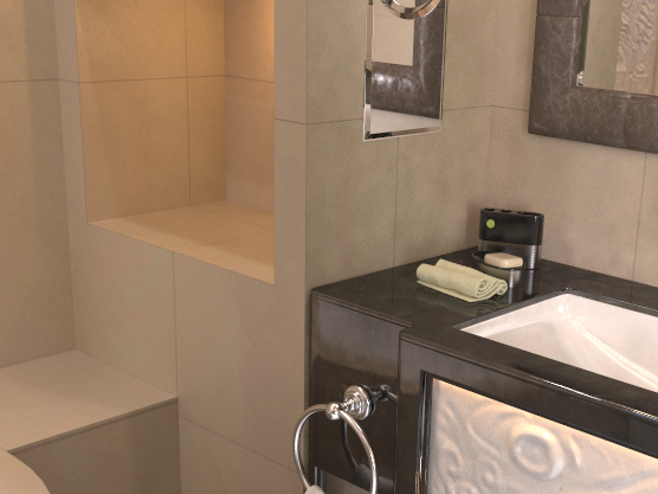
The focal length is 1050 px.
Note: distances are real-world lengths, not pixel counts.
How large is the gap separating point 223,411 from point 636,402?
948 millimetres

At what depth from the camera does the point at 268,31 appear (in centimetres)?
235

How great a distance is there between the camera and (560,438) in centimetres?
145

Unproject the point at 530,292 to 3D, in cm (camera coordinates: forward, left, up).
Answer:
(183, -36, -8)

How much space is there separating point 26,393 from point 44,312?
0.24m

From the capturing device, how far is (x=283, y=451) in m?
1.95

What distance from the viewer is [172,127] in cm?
241

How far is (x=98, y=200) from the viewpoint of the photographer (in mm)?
2314

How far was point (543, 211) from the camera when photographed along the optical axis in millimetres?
2034

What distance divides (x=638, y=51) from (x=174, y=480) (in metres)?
1.26

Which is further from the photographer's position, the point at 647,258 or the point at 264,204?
the point at 264,204

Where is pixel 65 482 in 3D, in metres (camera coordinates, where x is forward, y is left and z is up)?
(2.02, 0.50, -0.45)

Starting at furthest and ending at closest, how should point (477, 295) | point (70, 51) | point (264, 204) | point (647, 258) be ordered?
point (264, 204) → point (70, 51) → point (647, 258) → point (477, 295)

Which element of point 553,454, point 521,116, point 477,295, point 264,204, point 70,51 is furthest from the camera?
point 264,204

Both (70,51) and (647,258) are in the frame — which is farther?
(70,51)

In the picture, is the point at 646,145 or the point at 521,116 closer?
the point at 646,145

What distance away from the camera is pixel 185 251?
2.09m

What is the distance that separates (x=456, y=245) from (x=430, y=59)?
0.38 metres

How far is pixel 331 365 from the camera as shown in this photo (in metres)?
1.81

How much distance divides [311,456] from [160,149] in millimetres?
852

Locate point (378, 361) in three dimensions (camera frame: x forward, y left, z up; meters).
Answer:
(1.72, -0.08, -0.19)

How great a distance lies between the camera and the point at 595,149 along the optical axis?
6.32 ft

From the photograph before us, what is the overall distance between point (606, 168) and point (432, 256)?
375 mm
